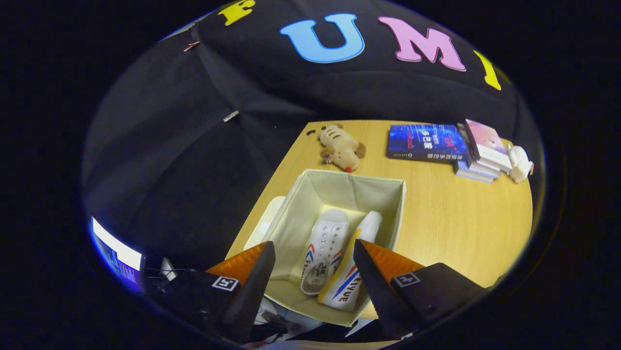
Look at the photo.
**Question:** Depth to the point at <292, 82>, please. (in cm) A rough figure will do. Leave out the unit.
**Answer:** 65

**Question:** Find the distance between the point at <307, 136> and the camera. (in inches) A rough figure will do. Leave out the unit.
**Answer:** 30

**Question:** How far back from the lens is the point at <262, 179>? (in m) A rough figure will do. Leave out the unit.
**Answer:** 1.06

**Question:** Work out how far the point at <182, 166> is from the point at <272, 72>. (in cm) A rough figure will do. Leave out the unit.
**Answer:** 71

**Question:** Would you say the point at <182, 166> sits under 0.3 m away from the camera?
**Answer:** No.

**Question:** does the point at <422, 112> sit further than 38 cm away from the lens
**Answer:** Yes.

